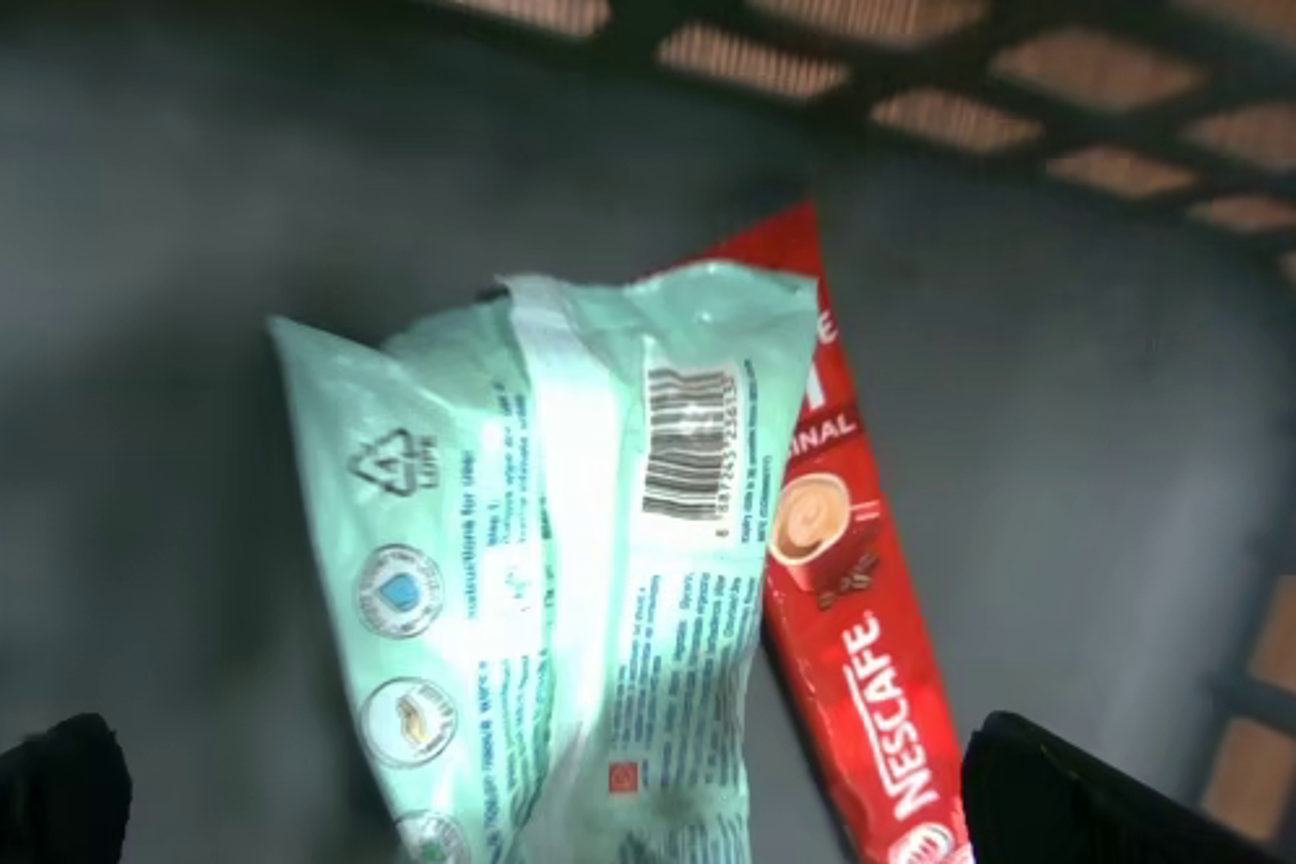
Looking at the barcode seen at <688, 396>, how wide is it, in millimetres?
13 mm
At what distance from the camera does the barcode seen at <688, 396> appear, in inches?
4.9 in
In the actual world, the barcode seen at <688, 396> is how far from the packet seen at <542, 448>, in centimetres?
2.4 cm
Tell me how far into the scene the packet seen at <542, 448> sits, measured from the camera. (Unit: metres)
0.117 m
